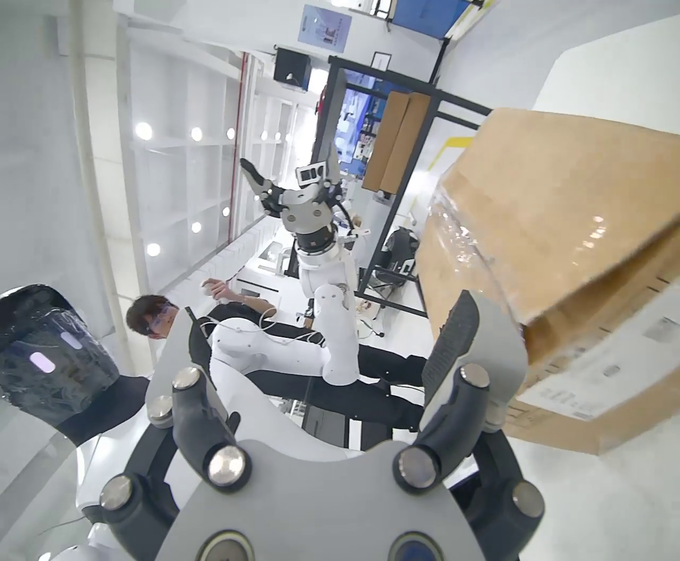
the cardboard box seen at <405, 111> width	13 cm
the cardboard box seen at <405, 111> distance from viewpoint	82 cm
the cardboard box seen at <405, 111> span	32 cm
